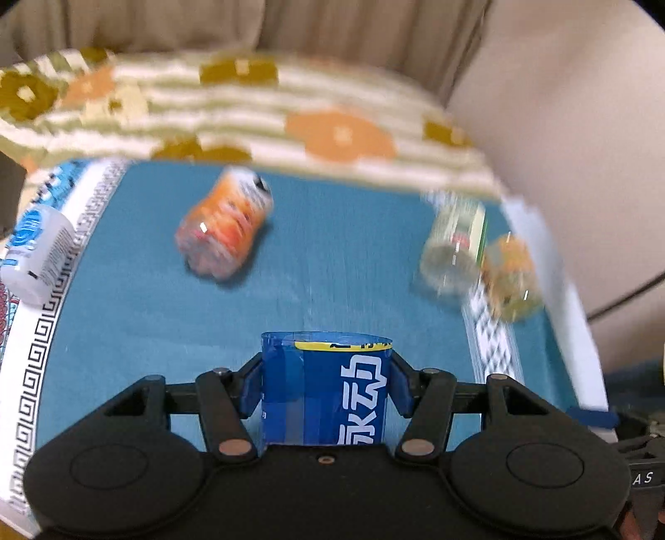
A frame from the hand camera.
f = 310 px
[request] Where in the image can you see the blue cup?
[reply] column 326, row 386
